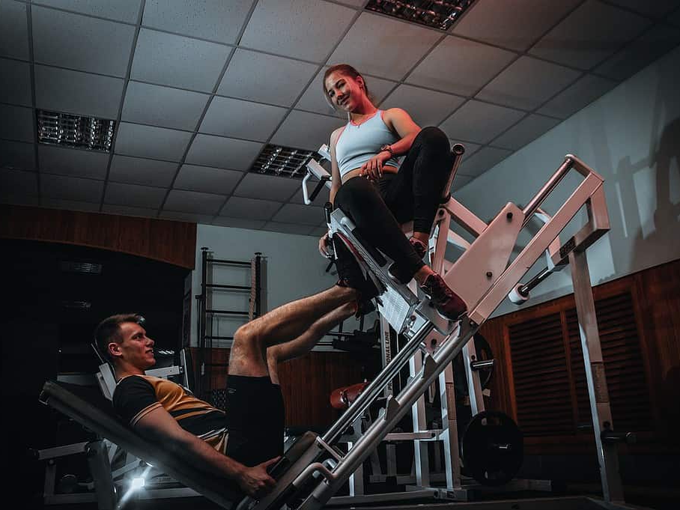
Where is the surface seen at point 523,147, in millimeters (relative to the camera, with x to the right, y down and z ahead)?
(1838, -1079, 5625)

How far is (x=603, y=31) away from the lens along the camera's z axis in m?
4.09

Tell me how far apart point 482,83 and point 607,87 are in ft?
3.52

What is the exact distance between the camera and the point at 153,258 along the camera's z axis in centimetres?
664

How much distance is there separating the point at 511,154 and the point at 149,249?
166 inches

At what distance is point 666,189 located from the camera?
419 centimetres

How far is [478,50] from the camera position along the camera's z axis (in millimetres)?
4254

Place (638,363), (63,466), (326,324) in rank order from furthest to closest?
(63,466), (638,363), (326,324)

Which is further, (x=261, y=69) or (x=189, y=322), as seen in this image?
(x=189, y=322)

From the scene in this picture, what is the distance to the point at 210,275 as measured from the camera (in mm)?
6763

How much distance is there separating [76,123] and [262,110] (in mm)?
1642

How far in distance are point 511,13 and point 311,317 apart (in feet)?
8.96

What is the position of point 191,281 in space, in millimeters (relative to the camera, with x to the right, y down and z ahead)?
(-1792, 325, 6762)

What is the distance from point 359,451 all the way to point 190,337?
4.76 meters

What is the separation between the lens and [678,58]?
13.8 feet

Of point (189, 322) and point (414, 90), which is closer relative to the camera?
point (414, 90)

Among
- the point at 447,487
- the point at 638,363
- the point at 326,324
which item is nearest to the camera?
the point at 326,324

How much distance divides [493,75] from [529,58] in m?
0.31

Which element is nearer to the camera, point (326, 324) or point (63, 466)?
point (326, 324)

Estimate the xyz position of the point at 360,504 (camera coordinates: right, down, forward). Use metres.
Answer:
(0.13, 1.57, 3.53)

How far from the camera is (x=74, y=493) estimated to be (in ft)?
15.2

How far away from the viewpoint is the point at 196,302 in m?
6.63

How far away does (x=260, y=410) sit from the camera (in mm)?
2188
